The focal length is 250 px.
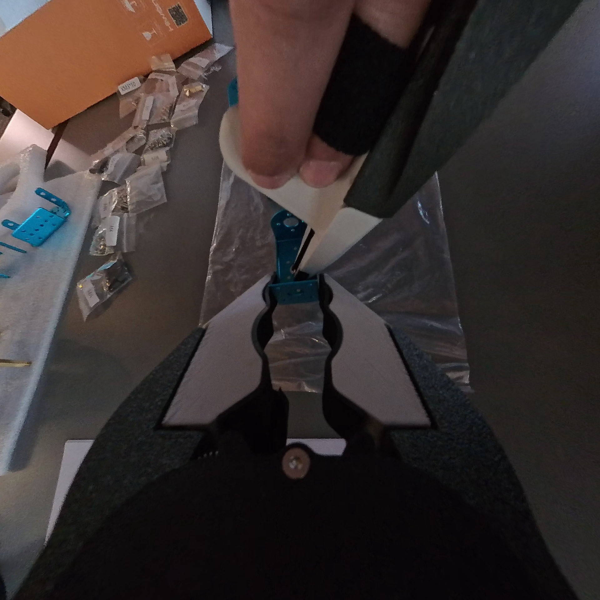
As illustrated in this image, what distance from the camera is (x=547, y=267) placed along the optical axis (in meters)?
0.138

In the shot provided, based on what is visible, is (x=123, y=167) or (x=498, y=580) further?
(x=123, y=167)

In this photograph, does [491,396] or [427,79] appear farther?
[491,396]

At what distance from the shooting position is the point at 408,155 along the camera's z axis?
0.060m

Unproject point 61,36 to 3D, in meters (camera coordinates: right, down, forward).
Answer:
(-0.270, -0.299, 0.285)

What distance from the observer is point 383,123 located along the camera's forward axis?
6.2cm

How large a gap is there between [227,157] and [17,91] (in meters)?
0.472

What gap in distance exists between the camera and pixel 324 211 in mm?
90

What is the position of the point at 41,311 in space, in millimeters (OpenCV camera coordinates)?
(-255, 12, 249)

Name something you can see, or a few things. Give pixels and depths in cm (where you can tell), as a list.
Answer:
- orange box (81, 48): 29.7 cm
- clear plastic bag (389, 276)
- small blue perforated metal bracket (285, 240): 15.1 cm

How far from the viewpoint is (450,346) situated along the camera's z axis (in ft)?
0.461

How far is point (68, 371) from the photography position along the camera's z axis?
0.220 m

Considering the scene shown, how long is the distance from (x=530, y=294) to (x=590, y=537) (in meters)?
0.107

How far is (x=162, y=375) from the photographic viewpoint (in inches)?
2.95

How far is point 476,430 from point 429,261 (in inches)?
4.61

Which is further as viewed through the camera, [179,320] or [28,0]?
[28,0]

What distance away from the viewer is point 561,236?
141mm

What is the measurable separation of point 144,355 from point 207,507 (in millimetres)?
189
